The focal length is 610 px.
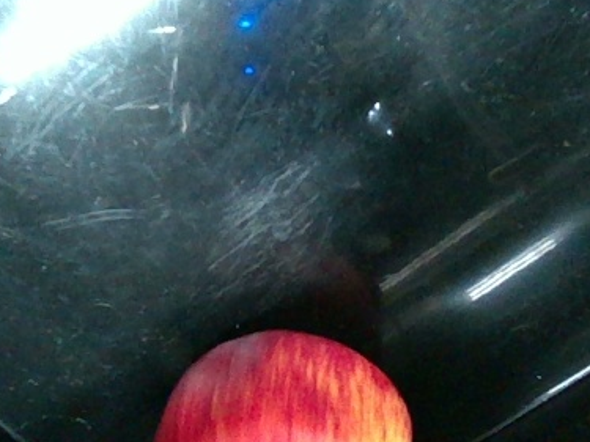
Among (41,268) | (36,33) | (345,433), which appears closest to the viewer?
(345,433)

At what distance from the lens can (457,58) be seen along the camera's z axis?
0.517 feet

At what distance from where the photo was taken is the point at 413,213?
0.561 feet

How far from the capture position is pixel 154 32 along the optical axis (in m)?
0.153

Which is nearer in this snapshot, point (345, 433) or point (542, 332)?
point (345, 433)

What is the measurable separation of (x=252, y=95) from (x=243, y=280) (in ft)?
0.172

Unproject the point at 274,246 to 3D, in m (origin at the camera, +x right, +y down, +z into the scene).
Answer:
(-0.006, 0.007, 0.173)

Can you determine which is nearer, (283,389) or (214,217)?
(283,389)

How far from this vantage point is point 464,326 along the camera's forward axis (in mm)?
184

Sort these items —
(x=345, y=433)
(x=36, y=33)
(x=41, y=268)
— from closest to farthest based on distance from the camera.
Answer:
(x=345, y=433)
(x=36, y=33)
(x=41, y=268)

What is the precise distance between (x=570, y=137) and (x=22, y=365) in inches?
6.73

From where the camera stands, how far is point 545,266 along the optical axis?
17.8cm

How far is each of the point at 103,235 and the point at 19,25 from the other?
0.056 meters

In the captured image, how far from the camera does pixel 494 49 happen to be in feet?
0.515

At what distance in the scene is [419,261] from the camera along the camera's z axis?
6.94 inches

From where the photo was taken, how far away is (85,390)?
0.611 feet

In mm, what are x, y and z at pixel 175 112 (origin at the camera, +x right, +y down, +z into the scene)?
(-30, -28, 159)

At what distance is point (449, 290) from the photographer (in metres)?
0.180

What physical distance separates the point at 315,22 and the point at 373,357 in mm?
99

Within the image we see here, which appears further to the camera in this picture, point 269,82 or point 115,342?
point 115,342

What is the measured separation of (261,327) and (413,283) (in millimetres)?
47

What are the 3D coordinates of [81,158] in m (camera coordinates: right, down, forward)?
(-0.056, -0.016, 0.163)

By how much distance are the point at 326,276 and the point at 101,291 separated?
0.064 metres
